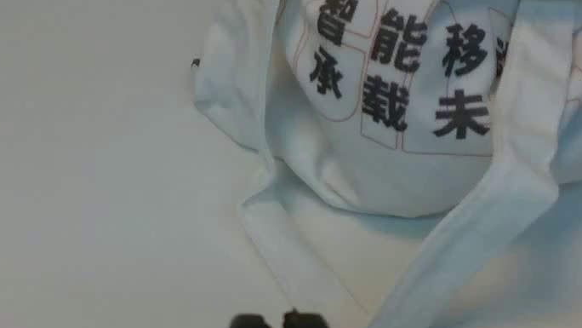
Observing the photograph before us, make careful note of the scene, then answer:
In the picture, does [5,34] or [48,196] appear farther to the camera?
[5,34]

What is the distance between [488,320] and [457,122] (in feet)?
0.26

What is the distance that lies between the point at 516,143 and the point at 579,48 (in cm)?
6.3

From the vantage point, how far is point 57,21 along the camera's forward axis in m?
0.46

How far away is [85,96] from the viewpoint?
40.6cm

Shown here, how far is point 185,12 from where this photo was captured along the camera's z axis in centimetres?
47.5

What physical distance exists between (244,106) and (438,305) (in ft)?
0.44

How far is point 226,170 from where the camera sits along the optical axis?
36.3cm

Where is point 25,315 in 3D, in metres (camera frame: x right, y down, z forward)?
(-0.103, 0.059, 0.295)

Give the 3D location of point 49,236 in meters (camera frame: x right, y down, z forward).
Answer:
(-0.104, 0.031, 0.328)

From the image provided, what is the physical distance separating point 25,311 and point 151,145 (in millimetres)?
110

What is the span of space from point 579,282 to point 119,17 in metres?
0.30

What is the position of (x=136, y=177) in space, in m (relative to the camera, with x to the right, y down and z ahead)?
(-0.073, 0.006, 0.358)

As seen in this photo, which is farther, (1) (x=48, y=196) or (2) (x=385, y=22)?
(1) (x=48, y=196)

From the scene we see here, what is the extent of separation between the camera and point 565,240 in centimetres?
33.0

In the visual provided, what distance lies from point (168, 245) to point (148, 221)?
18 mm

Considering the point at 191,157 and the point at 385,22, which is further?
the point at 191,157

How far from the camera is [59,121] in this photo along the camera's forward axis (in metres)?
0.39

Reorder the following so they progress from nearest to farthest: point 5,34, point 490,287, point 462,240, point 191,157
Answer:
point 462,240
point 490,287
point 191,157
point 5,34

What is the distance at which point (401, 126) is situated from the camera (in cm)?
28.6

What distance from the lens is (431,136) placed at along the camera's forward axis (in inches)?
11.20

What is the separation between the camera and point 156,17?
0.47 meters

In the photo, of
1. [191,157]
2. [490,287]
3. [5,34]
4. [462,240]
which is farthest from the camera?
[5,34]
